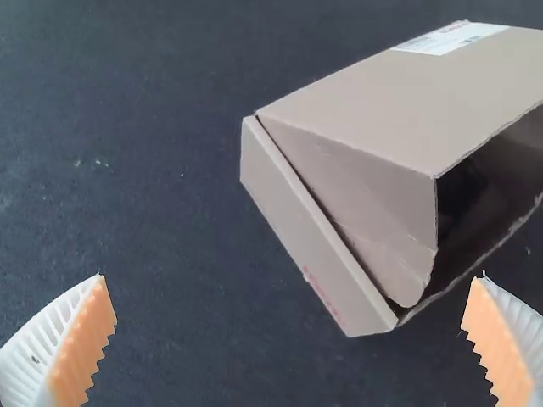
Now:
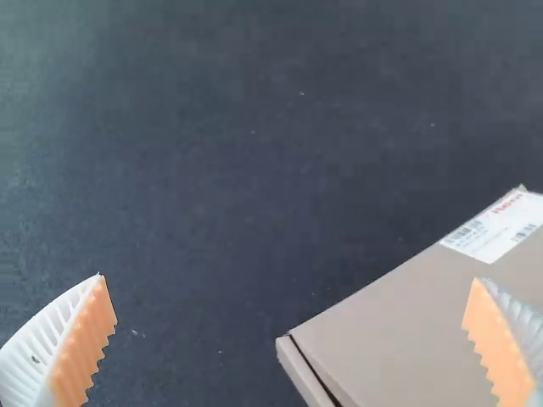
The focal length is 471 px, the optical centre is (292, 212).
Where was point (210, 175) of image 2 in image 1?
[175, 24]
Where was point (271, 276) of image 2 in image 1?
[231, 104]
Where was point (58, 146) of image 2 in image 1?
[33, 15]
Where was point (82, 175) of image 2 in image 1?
[54, 34]
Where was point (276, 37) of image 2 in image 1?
out of view
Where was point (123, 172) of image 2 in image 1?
[93, 28]
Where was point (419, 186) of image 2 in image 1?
[370, 36]
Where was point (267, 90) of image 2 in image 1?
out of view
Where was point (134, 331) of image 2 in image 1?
[97, 162]
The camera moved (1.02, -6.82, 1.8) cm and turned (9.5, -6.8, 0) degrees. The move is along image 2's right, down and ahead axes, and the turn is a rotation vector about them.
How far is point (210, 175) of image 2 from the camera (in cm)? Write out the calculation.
Match in image 1: (175, 24)
Lens distortion: too large to triangulate
Depth ≈ 36.9 cm
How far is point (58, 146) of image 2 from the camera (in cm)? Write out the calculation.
Match in image 1: (33, 15)
Lens distortion: too large to triangulate
Depth ≈ 38.3 cm
